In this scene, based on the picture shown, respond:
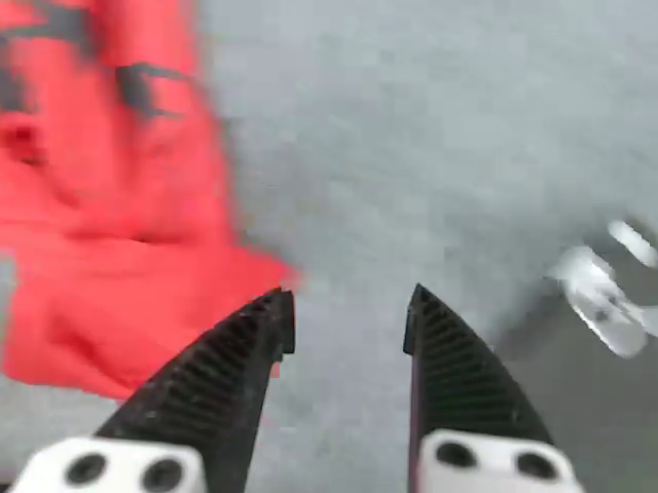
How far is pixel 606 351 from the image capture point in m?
0.222

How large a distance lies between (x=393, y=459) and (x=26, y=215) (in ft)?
0.781

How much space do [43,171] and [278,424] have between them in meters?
0.180

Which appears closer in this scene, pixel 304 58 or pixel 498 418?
pixel 498 418

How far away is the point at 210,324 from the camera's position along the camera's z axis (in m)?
0.243

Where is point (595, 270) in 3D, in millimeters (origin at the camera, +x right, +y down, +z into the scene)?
(129, 14, 222)

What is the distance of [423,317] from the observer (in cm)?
12.2

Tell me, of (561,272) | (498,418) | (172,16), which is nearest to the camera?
(498,418)

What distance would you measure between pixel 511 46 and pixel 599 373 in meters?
0.159

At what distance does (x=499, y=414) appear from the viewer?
0.087 meters

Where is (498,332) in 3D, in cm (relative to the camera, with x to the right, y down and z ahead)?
(9.5, 4.9, 25.4)

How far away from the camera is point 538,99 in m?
0.218

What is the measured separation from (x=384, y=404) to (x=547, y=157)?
0.514ft

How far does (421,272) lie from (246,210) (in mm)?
94

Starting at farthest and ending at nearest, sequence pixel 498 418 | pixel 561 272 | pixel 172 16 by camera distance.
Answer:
pixel 561 272 > pixel 172 16 > pixel 498 418

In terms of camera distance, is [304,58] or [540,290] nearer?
[304,58]

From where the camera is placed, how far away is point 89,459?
0.074 metres

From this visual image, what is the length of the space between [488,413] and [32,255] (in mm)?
228

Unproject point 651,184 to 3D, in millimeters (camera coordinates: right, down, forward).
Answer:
(164, -28, 234)

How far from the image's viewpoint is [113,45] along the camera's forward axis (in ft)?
0.668

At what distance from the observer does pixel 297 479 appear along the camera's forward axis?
0.281 metres

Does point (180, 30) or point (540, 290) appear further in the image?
point (540, 290)

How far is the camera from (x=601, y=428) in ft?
0.765
